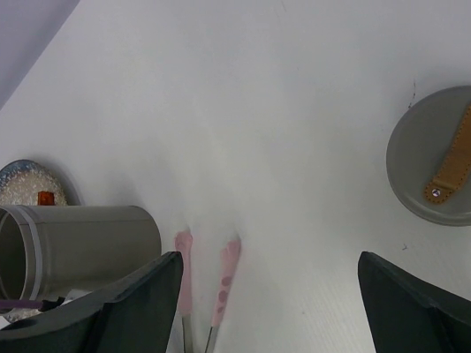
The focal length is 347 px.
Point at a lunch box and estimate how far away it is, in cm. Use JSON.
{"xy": [94, 238], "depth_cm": 35.8}
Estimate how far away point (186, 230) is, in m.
0.416
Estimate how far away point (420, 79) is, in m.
0.292
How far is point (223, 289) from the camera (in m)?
0.391
